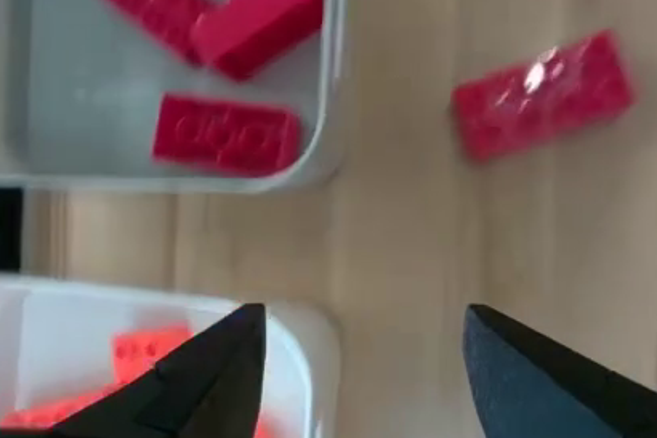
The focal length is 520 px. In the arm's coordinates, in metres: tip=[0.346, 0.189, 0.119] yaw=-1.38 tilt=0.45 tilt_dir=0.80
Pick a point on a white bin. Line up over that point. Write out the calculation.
White bin: pixel (18, 81)
Going straight down, the gripper lands at: (426, 288)
Error right in the image ≈ -0.208 m
Error up in the image ≈ 0.106 m
Image right, in the arm's axes = (cos(yaw), sin(yaw)) = (cos(-1.38), sin(-1.38)) = (0.190, -0.982)
Image up, in the arm's axes = (-sin(yaw), cos(yaw)) = (0.982, 0.190)
Move = error right × image right + error up × image up = -0.208 × (0.190, -0.982) + 0.106 × (0.982, 0.190) = (0.065, 0.224) m
Target = tip + move = (0.346, 0.189) + (0.065, 0.224) = (0.411, 0.413) m
Length of the move = √(0.065² + 0.224²) = 0.233 m
Lined up already (within 0.02 m)? 0.233 ≥ 0.02, so no
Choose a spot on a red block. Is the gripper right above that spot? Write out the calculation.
Red block: pixel (555, 93)
Going straight down, the gripper lands at: (426, 288)
Error right in the image ≈ 0.052 m
Error up in the image ≈ 0.078 m
Image right, in the arm's axes = (cos(yaw), sin(yaw)) = (cos(-1.38), sin(-1.38)) = (0.190, -0.982)
Image up, in the arm's axes = (-sin(yaw), cos(yaw)) = (0.982, 0.190)
Move = error right × image right + error up × image up = 0.052 × (0.190, -0.982) + 0.078 × (0.982, 0.190) = (0.086, -0.036) m
Target = tip + move = (0.346, 0.189) + (0.086, -0.036) = (0.432, 0.153) m
Length of the move = √(0.086² + (-0.036)²) = 0.093 m
Lined up (within 0.02 m)? 0.093 ≥ 0.02, so no
